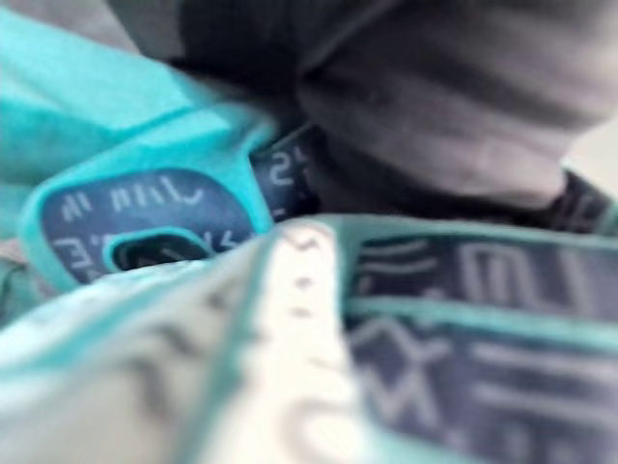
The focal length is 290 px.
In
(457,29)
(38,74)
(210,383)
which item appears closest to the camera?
(210,383)

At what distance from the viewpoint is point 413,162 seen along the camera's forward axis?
6.5 centimetres

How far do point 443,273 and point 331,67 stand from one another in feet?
0.166

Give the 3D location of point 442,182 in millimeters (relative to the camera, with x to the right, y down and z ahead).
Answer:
(29, -13, 65)

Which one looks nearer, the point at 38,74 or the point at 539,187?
the point at 539,187

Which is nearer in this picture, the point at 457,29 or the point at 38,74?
the point at 457,29

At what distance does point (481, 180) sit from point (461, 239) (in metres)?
0.022

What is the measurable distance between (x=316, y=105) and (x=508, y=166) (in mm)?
46

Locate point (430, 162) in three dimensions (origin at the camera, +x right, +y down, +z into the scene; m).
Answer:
(0.026, -0.018, 0.064)

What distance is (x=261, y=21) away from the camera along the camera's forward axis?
0.270 feet

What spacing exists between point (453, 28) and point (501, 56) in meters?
0.012

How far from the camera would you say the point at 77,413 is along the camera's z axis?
0.149 ft

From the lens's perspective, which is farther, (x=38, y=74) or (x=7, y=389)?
(x=38, y=74)

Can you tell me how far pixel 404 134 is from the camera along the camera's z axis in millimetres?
64

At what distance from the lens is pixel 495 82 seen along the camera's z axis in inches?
2.56

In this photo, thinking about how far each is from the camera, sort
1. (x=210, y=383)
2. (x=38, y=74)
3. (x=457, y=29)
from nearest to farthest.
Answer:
1. (x=210, y=383)
2. (x=457, y=29)
3. (x=38, y=74)

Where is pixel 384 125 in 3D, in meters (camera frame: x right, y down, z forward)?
(0.016, -0.026, 0.065)

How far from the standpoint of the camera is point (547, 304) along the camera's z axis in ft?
0.218

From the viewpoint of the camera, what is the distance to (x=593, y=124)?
0.067 m

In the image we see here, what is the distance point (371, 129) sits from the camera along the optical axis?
0.216 feet

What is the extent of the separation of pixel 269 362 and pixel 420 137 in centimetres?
5.5

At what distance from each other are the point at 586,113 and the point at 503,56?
0.091ft

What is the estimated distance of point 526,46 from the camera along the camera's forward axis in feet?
0.191
